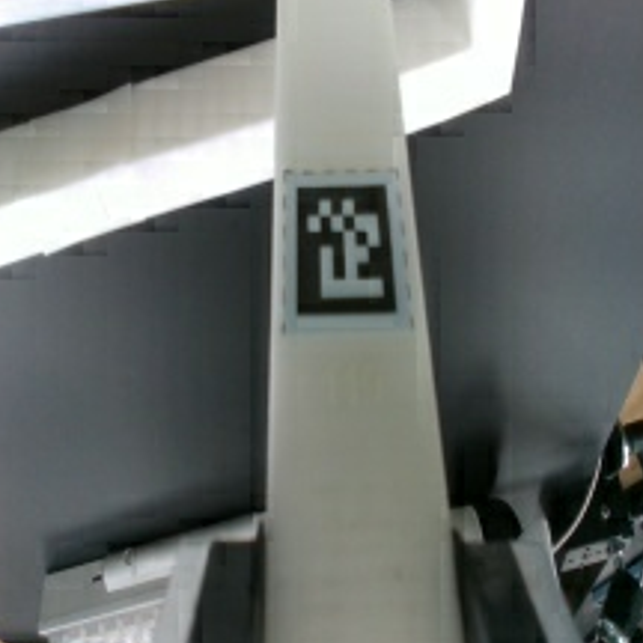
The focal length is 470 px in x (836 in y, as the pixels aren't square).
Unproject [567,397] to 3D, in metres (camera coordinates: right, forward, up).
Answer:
(0.223, 0.427, -0.039)

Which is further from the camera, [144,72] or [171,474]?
[171,474]

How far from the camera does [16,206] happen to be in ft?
0.694

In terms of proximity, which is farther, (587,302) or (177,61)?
(587,302)

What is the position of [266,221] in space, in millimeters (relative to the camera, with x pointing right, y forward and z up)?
(-33, 278, 33)

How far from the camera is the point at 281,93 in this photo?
10.7 centimetres

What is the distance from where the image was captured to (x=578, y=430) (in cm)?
46.2

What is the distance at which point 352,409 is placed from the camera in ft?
0.273

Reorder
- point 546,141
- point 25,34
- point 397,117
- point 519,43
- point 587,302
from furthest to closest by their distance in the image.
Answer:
point 587,302, point 546,141, point 519,43, point 25,34, point 397,117

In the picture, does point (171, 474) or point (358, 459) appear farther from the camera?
point (171, 474)

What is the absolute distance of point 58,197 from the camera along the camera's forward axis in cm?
21.2

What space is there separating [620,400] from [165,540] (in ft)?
1.461

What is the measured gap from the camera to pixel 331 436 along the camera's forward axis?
8.2 centimetres

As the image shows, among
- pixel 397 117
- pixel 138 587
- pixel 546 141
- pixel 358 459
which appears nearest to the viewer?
pixel 358 459

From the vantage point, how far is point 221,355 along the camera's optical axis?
1.104ft

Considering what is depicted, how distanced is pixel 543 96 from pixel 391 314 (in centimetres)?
21.0

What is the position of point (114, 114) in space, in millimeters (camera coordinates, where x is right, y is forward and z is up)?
(-95, 219, 54)

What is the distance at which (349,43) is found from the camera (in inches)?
4.40

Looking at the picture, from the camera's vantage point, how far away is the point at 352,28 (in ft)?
0.372

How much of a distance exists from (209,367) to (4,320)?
0.414ft

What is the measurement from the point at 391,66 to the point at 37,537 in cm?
45.4

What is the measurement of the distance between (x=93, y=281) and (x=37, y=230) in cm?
6.8

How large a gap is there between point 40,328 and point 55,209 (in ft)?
0.358
